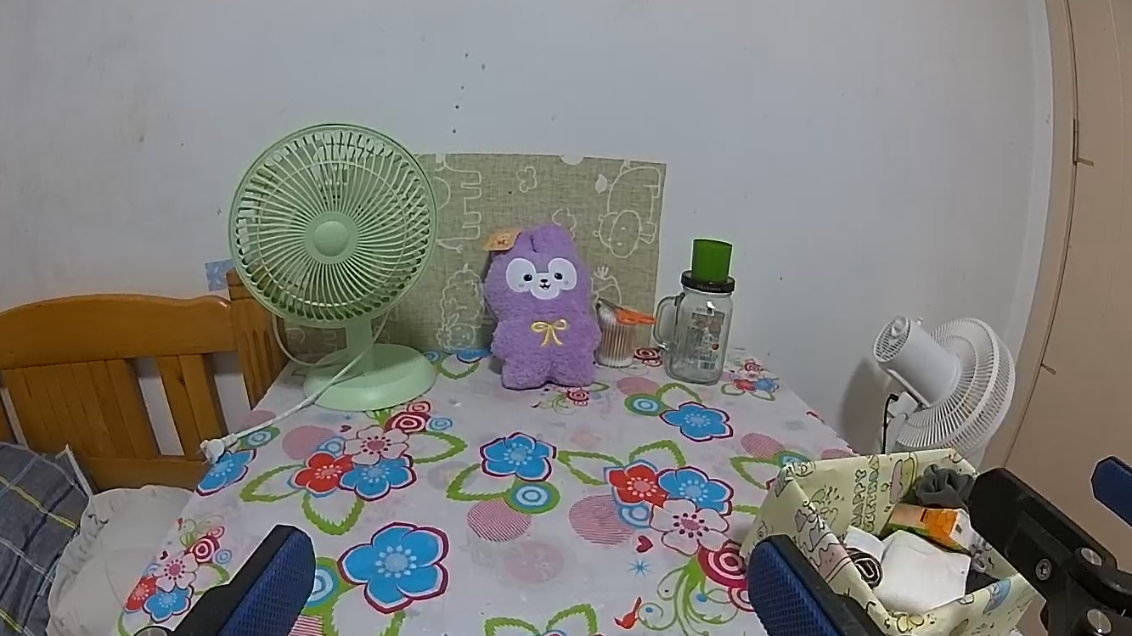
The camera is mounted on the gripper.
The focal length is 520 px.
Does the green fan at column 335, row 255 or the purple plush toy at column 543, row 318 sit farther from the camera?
purple plush toy

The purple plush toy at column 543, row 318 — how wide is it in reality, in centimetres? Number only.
12.8

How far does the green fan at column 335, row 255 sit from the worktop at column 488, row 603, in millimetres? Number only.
346

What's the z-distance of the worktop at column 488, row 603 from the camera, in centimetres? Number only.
34.2

